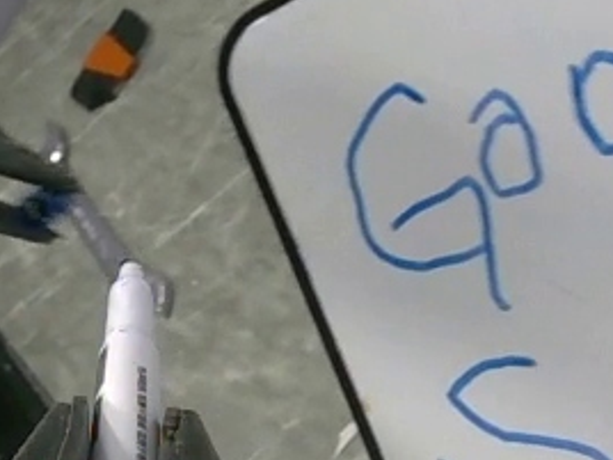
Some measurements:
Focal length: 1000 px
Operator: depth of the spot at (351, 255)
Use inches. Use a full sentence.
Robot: The spot at (351, 255) is at a depth of 14.8in.
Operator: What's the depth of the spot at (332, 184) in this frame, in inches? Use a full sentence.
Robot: Seen from the camera, the spot at (332, 184) lies at a depth of 14.8in.
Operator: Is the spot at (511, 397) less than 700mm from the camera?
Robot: Yes.
